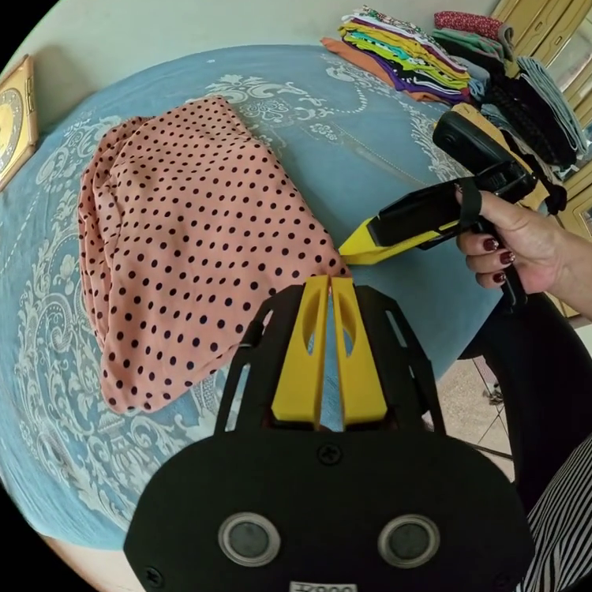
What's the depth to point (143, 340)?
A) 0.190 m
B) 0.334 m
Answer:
A) 0.190 m
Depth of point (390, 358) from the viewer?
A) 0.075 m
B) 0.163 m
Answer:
A) 0.075 m
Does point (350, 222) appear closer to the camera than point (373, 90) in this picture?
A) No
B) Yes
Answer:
B) Yes
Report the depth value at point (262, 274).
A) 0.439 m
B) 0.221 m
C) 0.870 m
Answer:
B) 0.221 m
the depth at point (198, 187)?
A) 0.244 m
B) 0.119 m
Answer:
A) 0.244 m
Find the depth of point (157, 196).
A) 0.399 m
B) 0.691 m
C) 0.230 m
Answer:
C) 0.230 m
